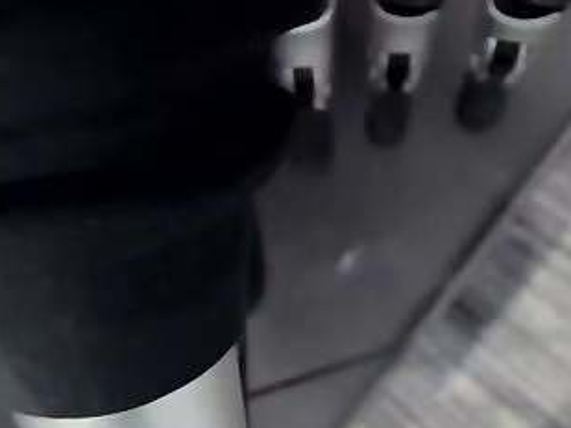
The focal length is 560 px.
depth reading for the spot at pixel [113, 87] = 5.4 cm
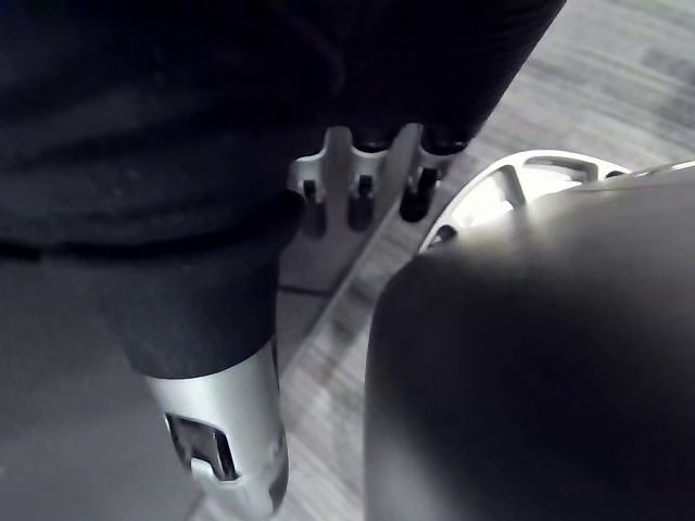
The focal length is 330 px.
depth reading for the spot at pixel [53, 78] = 3.3 cm
